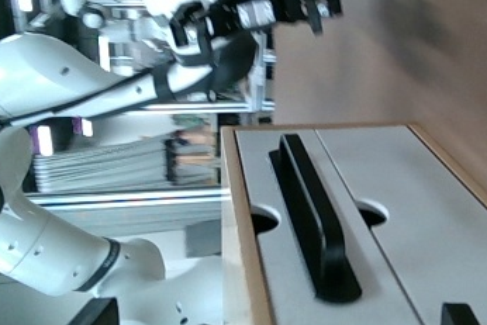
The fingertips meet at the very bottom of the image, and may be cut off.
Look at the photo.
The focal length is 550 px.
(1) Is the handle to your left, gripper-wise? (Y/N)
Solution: N
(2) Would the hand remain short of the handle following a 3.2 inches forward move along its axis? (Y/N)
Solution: Y
